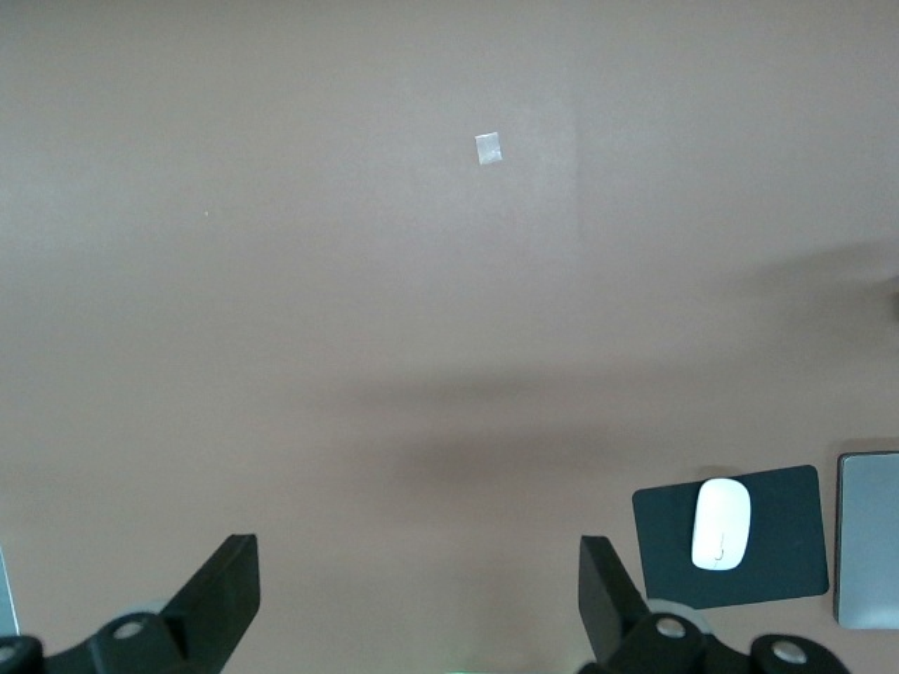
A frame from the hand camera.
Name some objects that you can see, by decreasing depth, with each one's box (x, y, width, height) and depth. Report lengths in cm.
- black mouse pad: [632, 466, 197, 142]; 62.8 cm
- white computer mouse: [691, 479, 61, 92]; 61.4 cm
- gray laptop: [834, 451, 65, 178]; 61.3 cm
- small white sticker: [476, 132, 27, 34]; 58.1 cm

